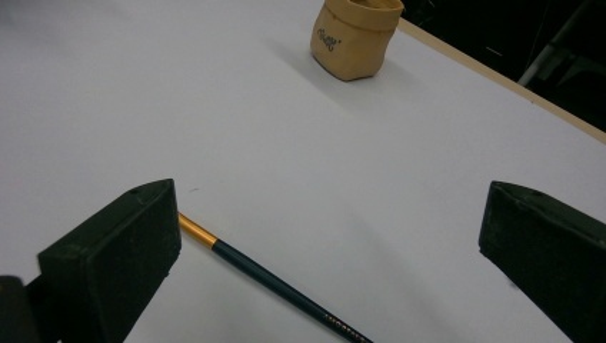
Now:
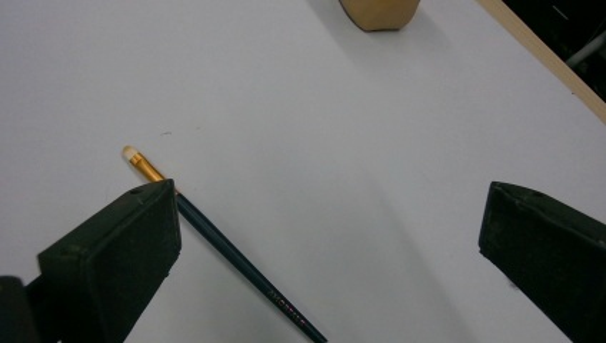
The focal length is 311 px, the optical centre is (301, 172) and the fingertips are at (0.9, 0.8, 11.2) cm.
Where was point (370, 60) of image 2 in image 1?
[356, 103]
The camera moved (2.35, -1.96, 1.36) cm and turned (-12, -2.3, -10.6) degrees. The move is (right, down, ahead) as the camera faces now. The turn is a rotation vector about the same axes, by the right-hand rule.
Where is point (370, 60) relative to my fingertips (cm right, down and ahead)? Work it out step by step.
Same point in image 1: (356, 103)
Lens distortion: small
With the camera's turn undone = (356, 103) rotated by (12, 2.3, 10.6) degrees = (392, 43)
Disparity in x = 392 - 370 = 22 px
Pixels from centre = 392 - 301 = 91 px
Depth = (focal length · move right - pixels from centre · move ahead) / disparity = (311 · 2.35 - 91 · 1.36) / 22 = (730.85 - 123.76) / 22 = 607.09 / 22 = 27.6 cm
Right of the camera = (x - centre x) · depth / focal length = (370 - 301) · 27.6 / 311 = 6.1 cm
Down from the camera = (y - centre y) · depth / focal length = (60 - 172) · 27.6 / 311 = -9.9 cm
From the fingertips = (right, down, depth) - fingertips = (6.1, -9.9, 27.6) - (0.9, 0.8, 11.2) = (5.2, -10.7, 16.4) cm
Between the fingers? no
